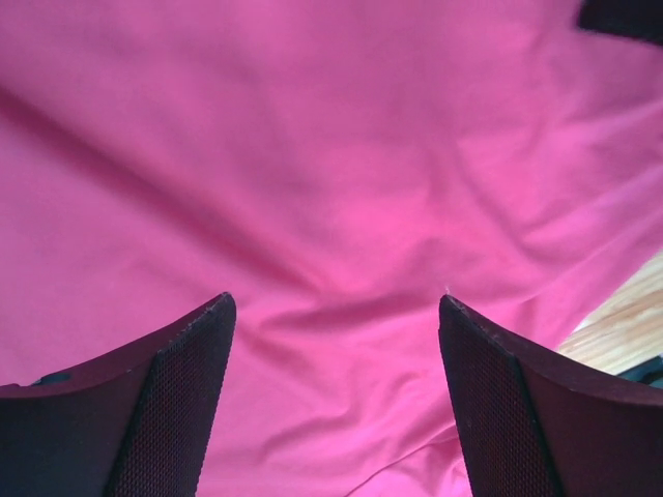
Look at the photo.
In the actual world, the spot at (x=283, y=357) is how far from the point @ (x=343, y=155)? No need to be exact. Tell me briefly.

Looks like 13 centimeters.

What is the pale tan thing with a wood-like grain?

It looks like a wooden surface, such as a tabletop or floor.

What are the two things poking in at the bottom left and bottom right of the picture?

black gripper fingers

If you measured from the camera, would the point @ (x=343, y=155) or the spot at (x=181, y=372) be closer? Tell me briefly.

The spot at (x=181, y=372) is in front.

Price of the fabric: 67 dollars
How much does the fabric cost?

67 dollars

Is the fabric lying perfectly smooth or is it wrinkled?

wrinkled

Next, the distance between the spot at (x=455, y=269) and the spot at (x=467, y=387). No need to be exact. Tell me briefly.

Looks like 15 centimeters.

